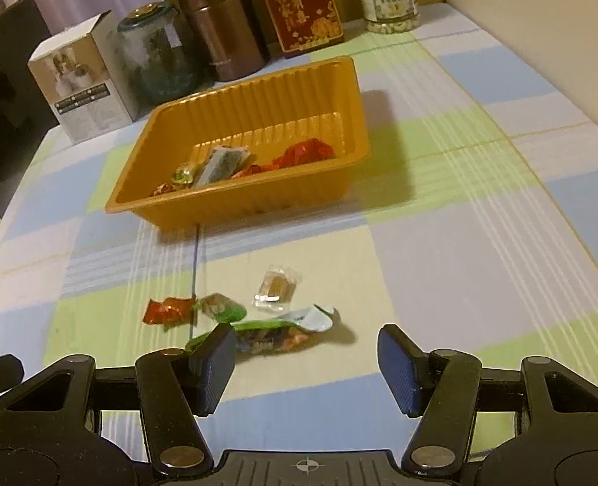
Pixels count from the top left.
What's the depth of the spot at column 48, row 128 in this frame, in inches? -> Approx. 34.2 inches
Is the spot at column 246, row 199 or the spot at column 391, row 97 the nearer one? -> The spot at column 246, row 199
What is the distance between the camera and the spot at column 443, row 59, in inches? -> Approx. 22.0 inches
Give me the depth of the spot at column 314, row 324. I need it in inches. -> Approx. 12.3 inches
What's the length of the vector from the spot at column 391, row 97 to the spot at column 518, row 285, in inches? -> Approx. 12.4 inches
